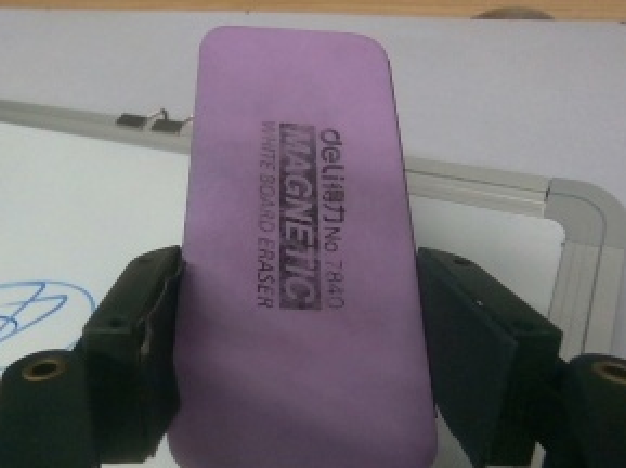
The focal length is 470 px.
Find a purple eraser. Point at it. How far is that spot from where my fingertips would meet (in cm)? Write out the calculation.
Where the fingertips would meet: at (287, 287), depth ≈ 11.2 cm
Purple eraser: at (300, 352), depth ≈ 8.7 cm
Ahead = object depth - fingertip depth = 8.7 - 11.2 = -2.5 cm
Right of the fingertips ≈ 0.0 cm
Down from the fingertips ≈ 1.0 cm
Straight-line distance = sqrt(ahead^2 + right^2 + down^2) = sqrt((-2.5)^2 + 0.0^2 + 1.0^2) = 2.7 cm
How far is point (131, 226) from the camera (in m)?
0.22
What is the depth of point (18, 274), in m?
0.23
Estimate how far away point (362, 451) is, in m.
0.08
